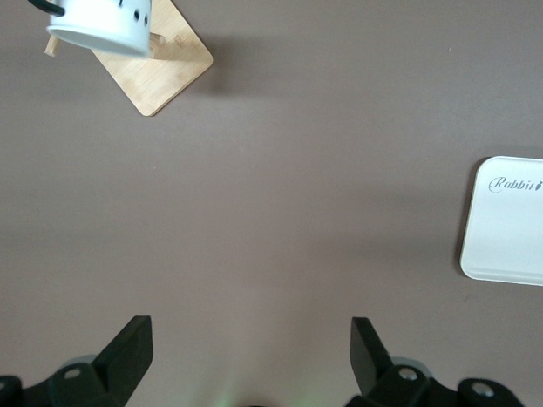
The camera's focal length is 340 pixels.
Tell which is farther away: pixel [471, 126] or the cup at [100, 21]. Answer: My answer is pixel [471, 126].
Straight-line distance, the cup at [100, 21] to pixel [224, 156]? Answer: I'd say 320 mm.
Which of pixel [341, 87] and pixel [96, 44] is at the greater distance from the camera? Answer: Pixel [341, 87] is further.
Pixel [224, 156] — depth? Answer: It's roughly 608 mm from the lens.
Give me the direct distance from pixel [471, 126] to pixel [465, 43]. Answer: 135 mm
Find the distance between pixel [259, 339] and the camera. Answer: I'd estimate 662 mm.
